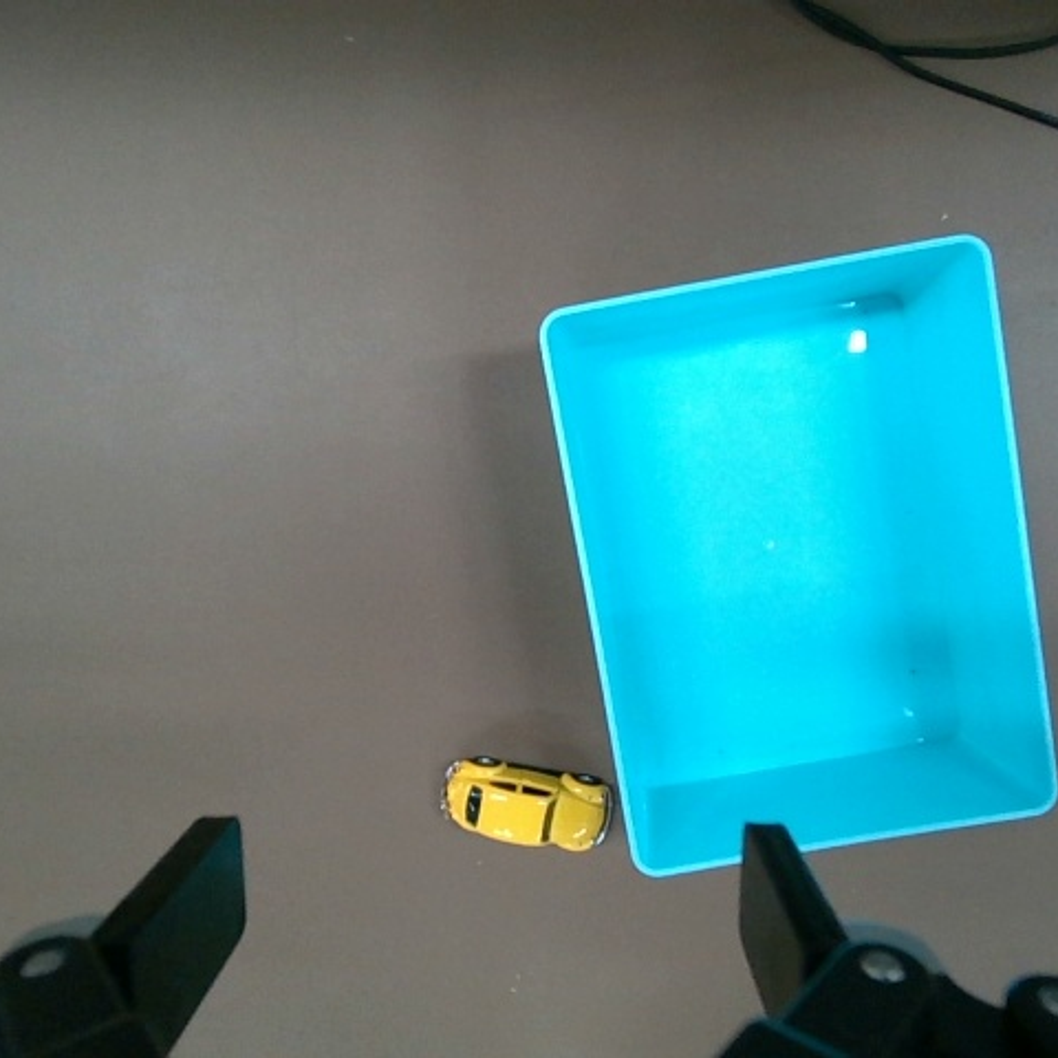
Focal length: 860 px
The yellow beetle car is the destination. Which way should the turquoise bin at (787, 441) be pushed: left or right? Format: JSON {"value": "left"}
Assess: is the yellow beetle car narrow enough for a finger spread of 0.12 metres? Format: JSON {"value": true}
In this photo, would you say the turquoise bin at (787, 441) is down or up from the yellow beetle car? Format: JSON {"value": "up"}
